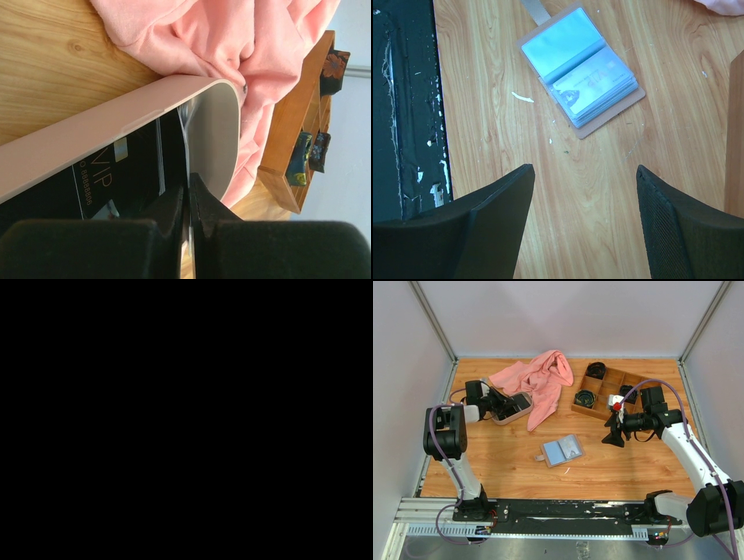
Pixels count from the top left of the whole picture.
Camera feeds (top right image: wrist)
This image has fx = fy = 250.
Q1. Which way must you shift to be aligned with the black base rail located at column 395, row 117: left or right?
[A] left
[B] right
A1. A

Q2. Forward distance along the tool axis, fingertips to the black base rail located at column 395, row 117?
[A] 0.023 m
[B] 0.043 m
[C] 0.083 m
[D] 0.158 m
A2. D

